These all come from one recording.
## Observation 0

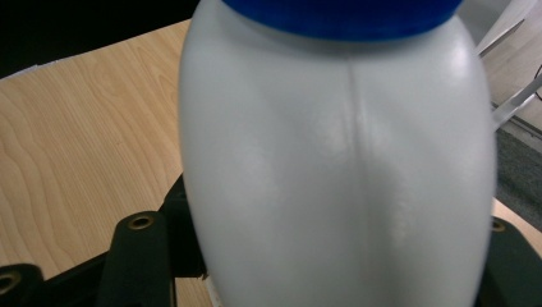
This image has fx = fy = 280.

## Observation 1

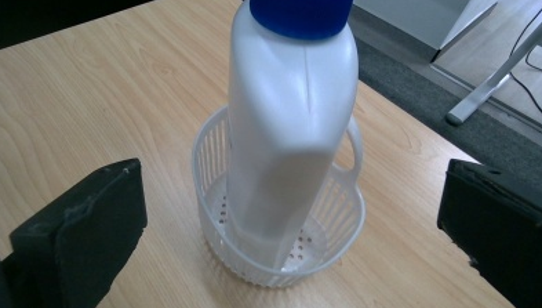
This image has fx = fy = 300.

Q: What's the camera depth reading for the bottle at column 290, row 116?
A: 97 mm
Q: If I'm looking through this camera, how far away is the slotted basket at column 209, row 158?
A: 253 mm
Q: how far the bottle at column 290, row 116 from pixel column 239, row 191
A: 67 mm
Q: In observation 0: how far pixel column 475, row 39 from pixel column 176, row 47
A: 1398 mm
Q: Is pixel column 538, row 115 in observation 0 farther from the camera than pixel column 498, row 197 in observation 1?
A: yes
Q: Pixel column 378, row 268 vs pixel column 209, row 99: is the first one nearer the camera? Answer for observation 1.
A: yes
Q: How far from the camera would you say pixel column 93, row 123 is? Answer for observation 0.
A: 325 mm
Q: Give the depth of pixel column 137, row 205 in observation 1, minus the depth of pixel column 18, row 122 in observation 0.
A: -239 mm
